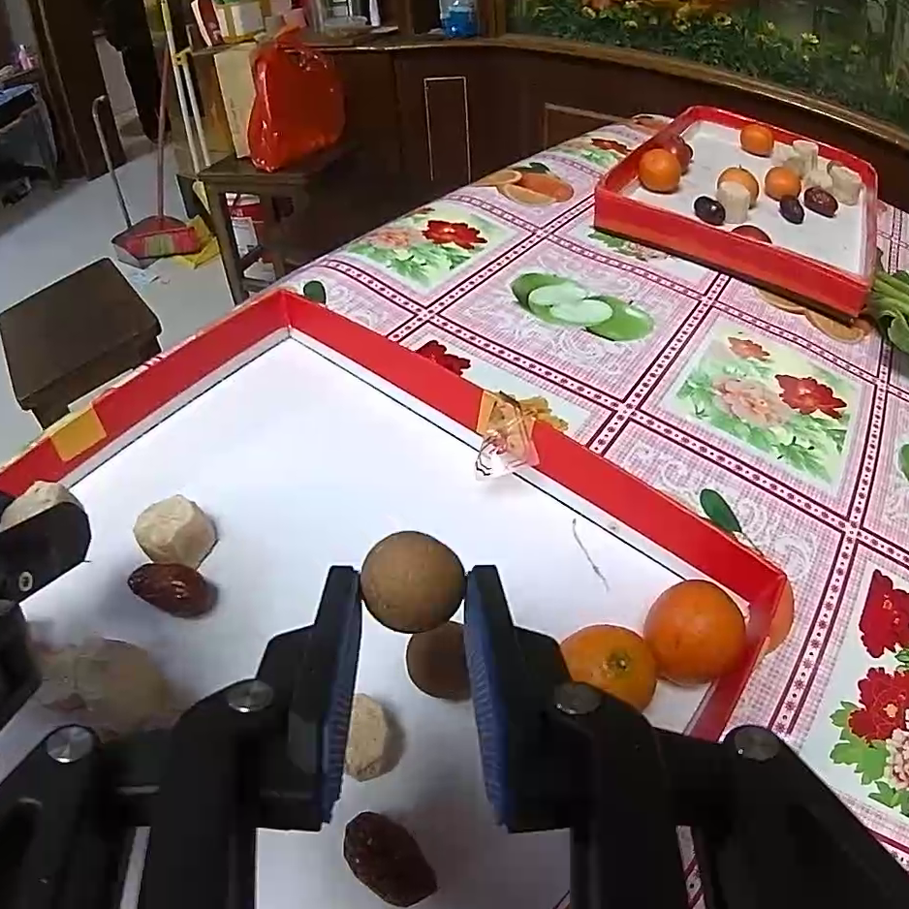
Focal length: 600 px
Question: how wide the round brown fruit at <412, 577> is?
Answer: 2.0 centimeters.

